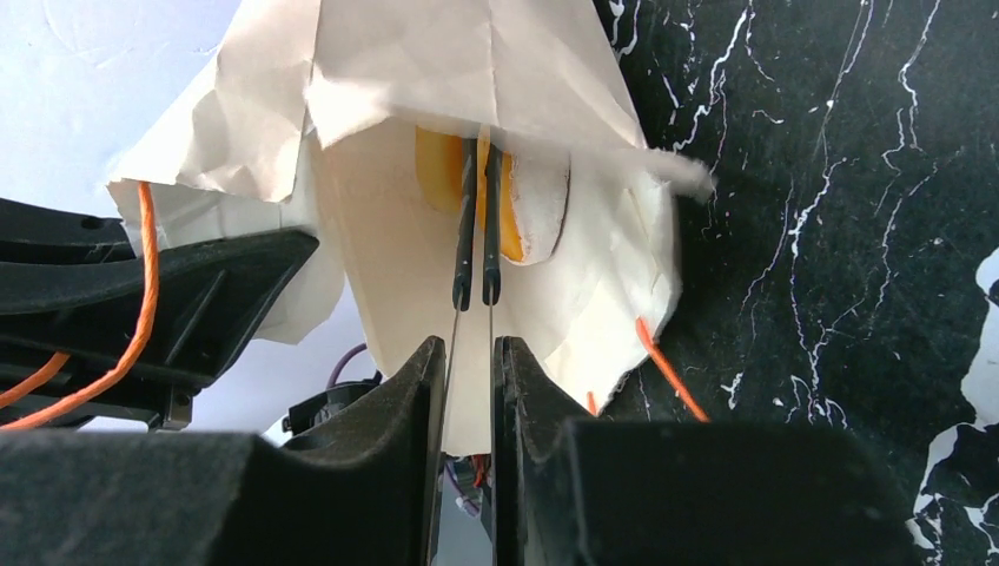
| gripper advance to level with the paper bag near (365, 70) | 5.7 centimeters |
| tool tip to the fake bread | 16.1 centimeters |
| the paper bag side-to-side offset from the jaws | left: 2.8 centimeters |
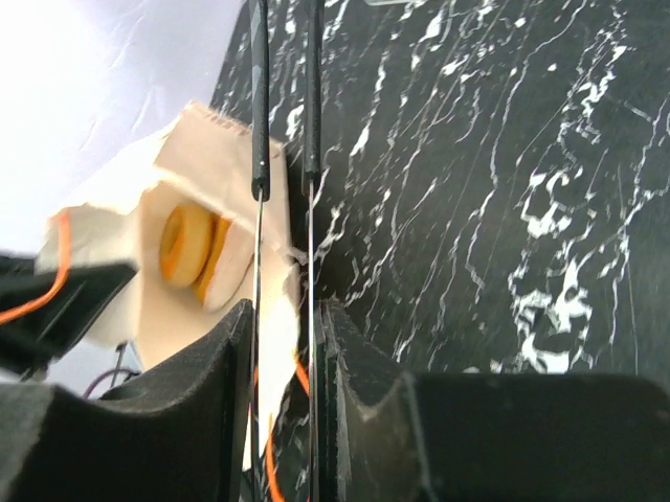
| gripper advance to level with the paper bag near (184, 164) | 15.4 centimeters |
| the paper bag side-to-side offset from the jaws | left: 7.1 centimeters |
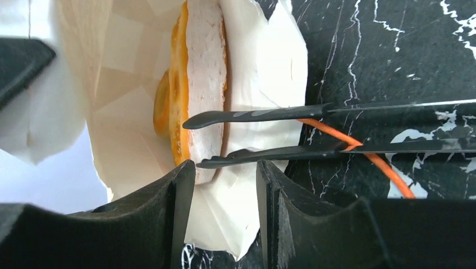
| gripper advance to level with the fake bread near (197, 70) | 11.2 centimeters |
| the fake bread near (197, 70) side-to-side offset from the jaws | left: 2.8 centimeters |
